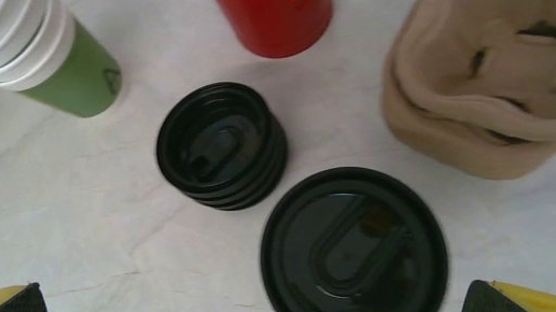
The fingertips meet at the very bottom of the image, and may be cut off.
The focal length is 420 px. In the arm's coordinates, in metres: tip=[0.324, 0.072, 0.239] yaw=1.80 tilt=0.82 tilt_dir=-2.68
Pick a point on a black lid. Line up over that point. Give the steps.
Black lid: at (356, 260)
Spot straight below the gripper: (311, 299)
Offset right in the picture: about 0.021 m
Offset up in the picture: about 0.016 m
Picture right, in the arm's axes = (cos(yaw), sin(yaw)) = (cos(1.80), sin(1.80)) = (-0.227, 0.974)
Picture up, in the arm's axes = (-sin(yaw), cos(yaw)) = (-0.974, -0.227)
Move = offset right * picture right + offset up * picture up = 0.021 * (-0.227, 0.974) + 0.016 * (-0.974, -0.227) = (-0.020, 0.017) m
Goal = tip + move = (0.324, 0.072) + (-0.020, 0.017) = (0.304, 0.089) m
Distance to move = sqrt((-0.020)^2 + 0.017^2) = 0.026 m
Lined up before moving (within 0.02 m)? 0.026 >= 0.02, so no
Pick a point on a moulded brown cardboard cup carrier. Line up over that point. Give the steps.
Moulded brown cardboard cup carrier: at (492, 86)
Spot straight below the gripper: (311, 299)
Offset right in the picture: about 0.104 m
Offset up in the picture: about 0.112 m
Picture right, in the arm's axes = (cos(yaw), sin(yaw)) = (cos(1.80), sin(1.80)) = (-0.227, 0.974)
Picture up, in the arm's axes = (-sin(yaw), cos(yaw)) = (-0.974, -0.227)
Move = offset right * picture right + offset up * picture up = 0.104 * (-0.227, 0.974) + 0.112 * (-0.974, -0.227) = (-0.133, 0.076) m
Goal = tip + move = (0.324, 0.072) + (-0.133, 0.076) = (0.191, 0.148) m
Distance to move = sqrt((-0.133)^2 + 0.076^2) = 0.153 m
Lined up before moving (within 0.02 m)? 0.153 >= 0.02, so no
